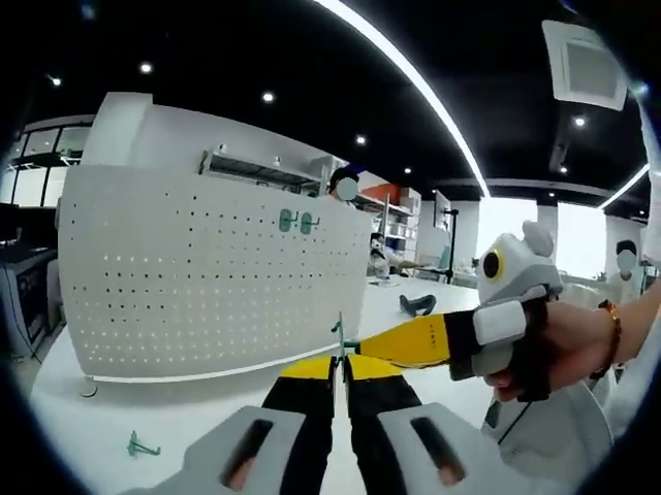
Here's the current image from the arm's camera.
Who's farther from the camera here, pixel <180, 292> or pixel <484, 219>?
Pixel <484, 219>.
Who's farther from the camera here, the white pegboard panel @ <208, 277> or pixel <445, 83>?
Pixel <445, 83>.
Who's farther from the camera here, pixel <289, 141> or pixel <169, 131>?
Pixel <289, 141>.
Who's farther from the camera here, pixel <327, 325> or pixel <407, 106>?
Pixel <407, 106>.
